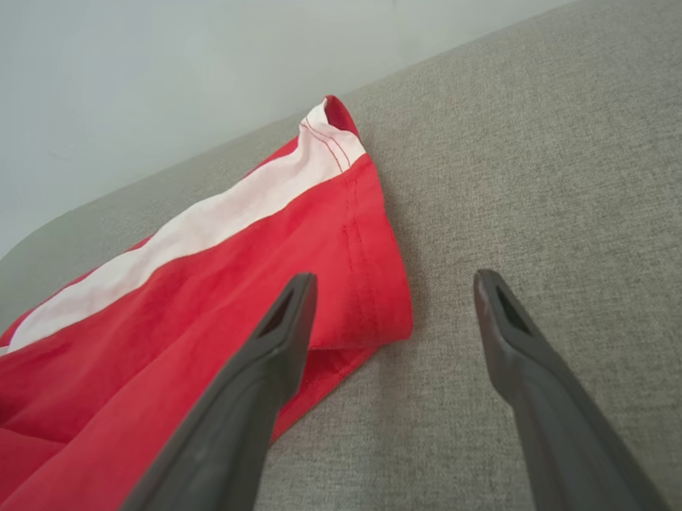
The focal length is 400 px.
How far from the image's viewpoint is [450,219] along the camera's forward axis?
140mm

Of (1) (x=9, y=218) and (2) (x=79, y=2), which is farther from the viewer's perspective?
(1) (x=9, y=218)

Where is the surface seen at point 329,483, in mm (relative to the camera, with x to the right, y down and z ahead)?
(-3, 64, 114)

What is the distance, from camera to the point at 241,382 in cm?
7.7

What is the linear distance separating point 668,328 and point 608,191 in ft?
0.16

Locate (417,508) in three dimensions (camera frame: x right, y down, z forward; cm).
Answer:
(1.9, 6.4, 10.0)

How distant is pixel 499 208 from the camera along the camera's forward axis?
13.2 cm

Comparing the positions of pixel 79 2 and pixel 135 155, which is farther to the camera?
pixel 135 155

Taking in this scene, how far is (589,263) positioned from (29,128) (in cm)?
68.0

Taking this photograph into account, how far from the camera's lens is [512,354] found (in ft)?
0.25

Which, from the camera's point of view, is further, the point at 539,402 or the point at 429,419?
the point at 429,419

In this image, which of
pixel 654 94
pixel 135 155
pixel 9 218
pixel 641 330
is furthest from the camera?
pixel 9 218

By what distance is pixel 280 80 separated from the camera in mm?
453

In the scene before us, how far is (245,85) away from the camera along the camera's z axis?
0.47 meters

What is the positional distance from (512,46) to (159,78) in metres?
0.42

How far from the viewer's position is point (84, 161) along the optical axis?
1.970 ft

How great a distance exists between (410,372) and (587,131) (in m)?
0.11

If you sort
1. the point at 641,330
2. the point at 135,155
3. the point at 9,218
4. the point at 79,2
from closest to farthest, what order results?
the point at 641,330
the point at 79,2
the point at 135,155
the point at 9,218

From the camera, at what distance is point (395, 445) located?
0.361 feet

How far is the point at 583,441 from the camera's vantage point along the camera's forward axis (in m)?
0.06

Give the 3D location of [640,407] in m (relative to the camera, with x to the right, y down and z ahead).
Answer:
(0.071, 0.037, 0.085)

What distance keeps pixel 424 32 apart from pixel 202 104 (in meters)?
0.27

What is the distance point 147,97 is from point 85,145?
0.14 metres
